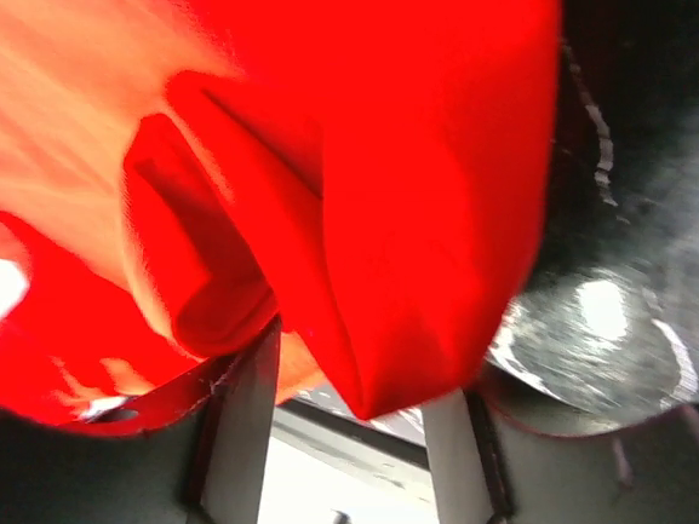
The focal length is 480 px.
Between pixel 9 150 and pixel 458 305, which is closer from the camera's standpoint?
pixel 458 305

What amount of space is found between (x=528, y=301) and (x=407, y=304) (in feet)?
0.153

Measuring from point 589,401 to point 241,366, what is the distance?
3.83 inches

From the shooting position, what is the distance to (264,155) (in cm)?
10.2

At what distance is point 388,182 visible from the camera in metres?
0.075

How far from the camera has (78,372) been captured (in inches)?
13.89

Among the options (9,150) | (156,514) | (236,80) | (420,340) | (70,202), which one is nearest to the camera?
(156,514)

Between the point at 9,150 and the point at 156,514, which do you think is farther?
the point at 9,150

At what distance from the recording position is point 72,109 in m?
0.157

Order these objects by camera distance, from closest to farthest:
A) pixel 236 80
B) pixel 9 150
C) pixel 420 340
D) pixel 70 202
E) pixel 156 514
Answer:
pixel 156 514
pixel 420 340
pixel 236 80
pixel 9 150
pixel 70 202

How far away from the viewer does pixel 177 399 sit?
84 millimetres

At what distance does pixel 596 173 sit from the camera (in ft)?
0.256

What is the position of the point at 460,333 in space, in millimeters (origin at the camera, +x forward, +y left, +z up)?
(81, -19, -12)

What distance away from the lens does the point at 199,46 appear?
0.099 meters

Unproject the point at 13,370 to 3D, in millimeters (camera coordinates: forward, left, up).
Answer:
(356, 254, -83)

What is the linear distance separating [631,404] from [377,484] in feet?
1.094

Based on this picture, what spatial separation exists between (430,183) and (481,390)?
41 millimetres

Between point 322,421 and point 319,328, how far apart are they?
28.4cm

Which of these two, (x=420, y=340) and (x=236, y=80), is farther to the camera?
(x=236, y=80)

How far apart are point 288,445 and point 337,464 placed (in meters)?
0.104

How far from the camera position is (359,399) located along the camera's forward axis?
8.4 centimetres

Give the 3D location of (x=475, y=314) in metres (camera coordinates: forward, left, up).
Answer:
(0.079, -0.021, -0.009)

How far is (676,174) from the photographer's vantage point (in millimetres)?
71
